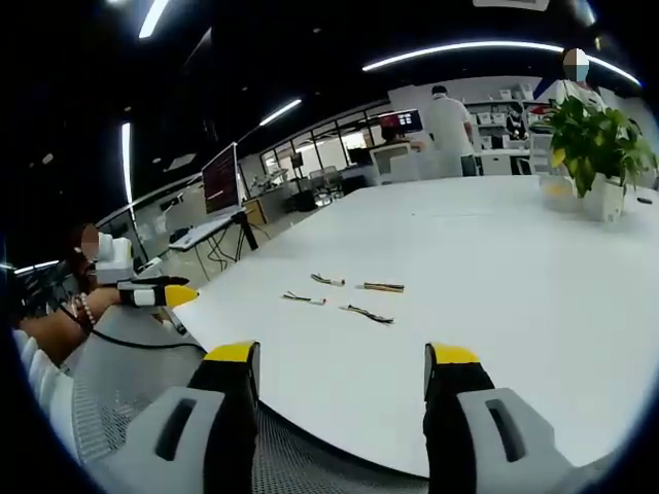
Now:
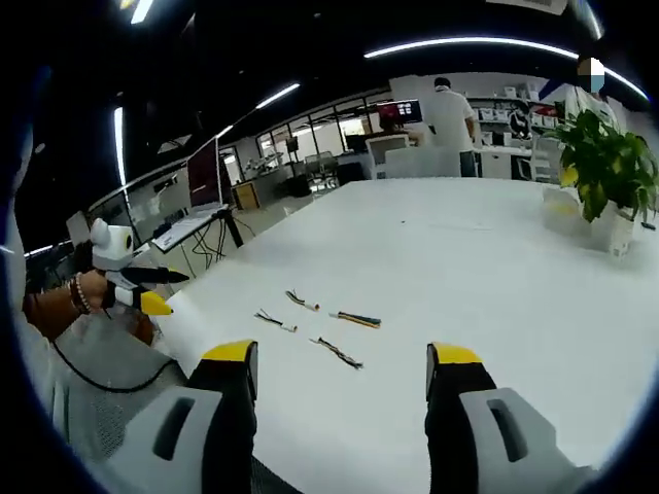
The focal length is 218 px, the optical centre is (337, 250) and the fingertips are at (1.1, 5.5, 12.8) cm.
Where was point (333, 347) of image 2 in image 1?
[362, 310]
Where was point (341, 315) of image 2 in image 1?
[367, 285]
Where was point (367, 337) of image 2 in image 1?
[393, 300]
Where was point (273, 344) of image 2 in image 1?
[301, 317]
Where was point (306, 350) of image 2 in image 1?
[335, 317]
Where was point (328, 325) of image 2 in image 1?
[355, 295]
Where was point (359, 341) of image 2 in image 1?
[386, 303]
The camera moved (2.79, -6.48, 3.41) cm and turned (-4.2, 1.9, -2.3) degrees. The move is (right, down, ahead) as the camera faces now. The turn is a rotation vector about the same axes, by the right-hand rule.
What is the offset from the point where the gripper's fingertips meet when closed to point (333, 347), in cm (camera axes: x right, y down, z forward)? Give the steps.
Match in image 1: (362, 310)
Lens distortion: too large to triangulate
Depth ≈ 27.2 cm
Right of the camera ≈ -0.6 cm
Down from the camera ≈ 13.0 cm
From the fingertips = (right, down, depth) - fingertips = (-0.6, 13.0, 27.2) - (1.1, 5.5, 12.8) = (-1.7, 7.5, 14.4) cm
If I closed now, would that point be between the fingertips? no
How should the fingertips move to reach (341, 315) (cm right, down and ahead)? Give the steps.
Match in image 1: (367, 285)
Lens distortion: small
Corrected for the turn = (367, 285) rotated by (4.2, -1.9, 2.3) degrees = (358, 270)
Shift in y = 270 - 315 = -45 px
Pixels from centre = 270 - 250 = 20 px
Depth = (focal length · move down - pixels from centre · move ahead) / shift = (218 · (-6.48) - 20 · 3.41) / (-45) = (-1412.64 - 68.2) / (-45) = -1480.84 / (-45) = 32.9 cm
Right of the camera ≈ 0.6 cm
Down from the camera ≈ 10.0 cm
From the fingertips = (right, down, depth) - fingertips = (0.6, 10.0, 32.9) - (1.1, 5.5, 12.8) = (-0.5, 4.5, 20.1) cm
If I closed now, would that point be between the fingertips? no
